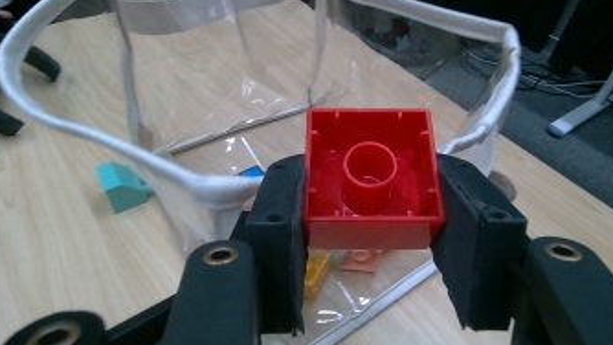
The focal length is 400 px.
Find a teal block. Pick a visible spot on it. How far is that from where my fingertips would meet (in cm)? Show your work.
Where the fingertips would meet: at (366, 181), depth ≈ 11.2 cm
Teal block: at (129, 191), depth ≈ 33.8 cm
Forward = object depth - fingertip depth = 33.8 - 11.2 = 22.6 cm
Right of the fingertips ≈ -18.3 cm
Down from the fingertips ≈ 2.2 cm
Straight-line distance = sqrt(forward^2 + right^2 + down^2) = sqrt(22.6^2 + (-18.3)^2 + 2.2^2) = 29.2 cm
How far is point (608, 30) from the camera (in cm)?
178.9
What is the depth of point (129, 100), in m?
0.325
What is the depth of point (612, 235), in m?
0.397
